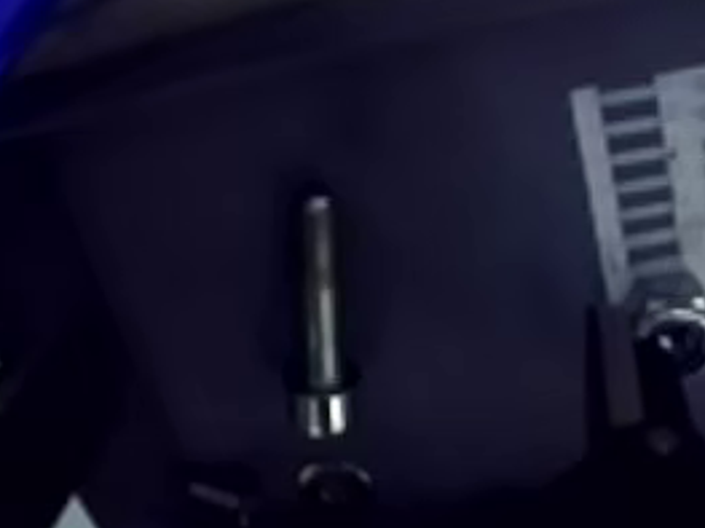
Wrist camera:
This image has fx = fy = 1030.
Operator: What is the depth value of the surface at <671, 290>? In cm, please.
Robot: 19.1 centimetres
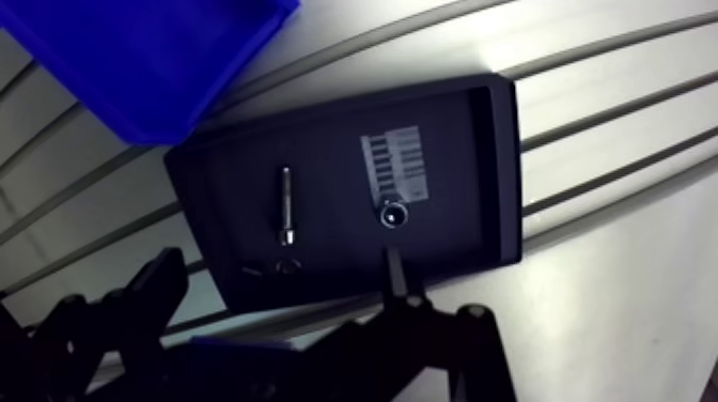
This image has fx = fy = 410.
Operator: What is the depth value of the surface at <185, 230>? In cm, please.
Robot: 28.5 centimetres
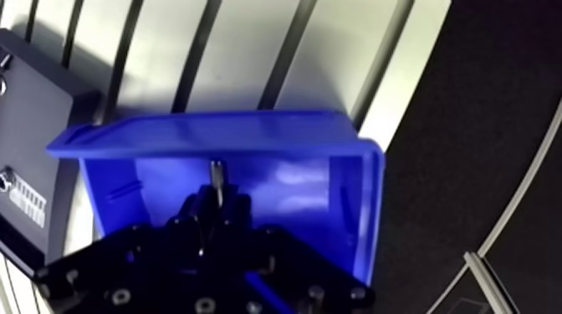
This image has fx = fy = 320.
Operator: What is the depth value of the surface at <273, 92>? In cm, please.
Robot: 18.2 centimetres
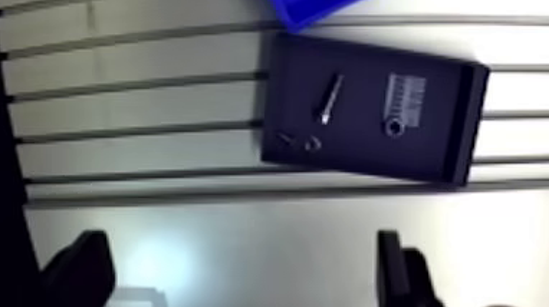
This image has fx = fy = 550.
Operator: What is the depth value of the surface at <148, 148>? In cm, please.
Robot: 58.5 centimetres
